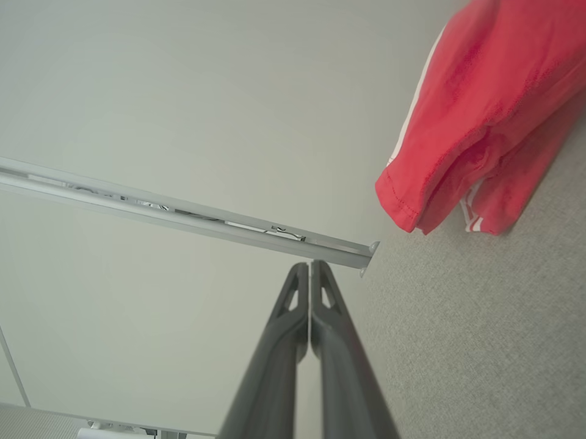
Query: From this vantage point, how far off is the spot at 49,272?
a: 0.778 m
b: 0.548 m
Result: a
Query: What's the camera depth reading for the spot at 137,251?
a: 0.515 m
b: 0.763 m
Result: b
Query: If you stretched a string from the spot at 49,272 straight to the spot at 395,30, how long would it be?
a: 0.967 m
b: 0.448 m
Result: a
Query: Which one is more distant from the lens: the spot at 429,281 or the spot at 395,30?
a: the spot at 395,30
b: the spot at 429,281
Result: a
Query: Tell me the distance from the viewpoint to the spot at 459,168.
a: 0.190 m
b: 0.391 m
Result: a
Query: How far is the spot at 129,127 from me, looking through this camera?
a: 2.220 m
b: 1.198 m
c: 4.115 m
d: 0.646 m
Result: d
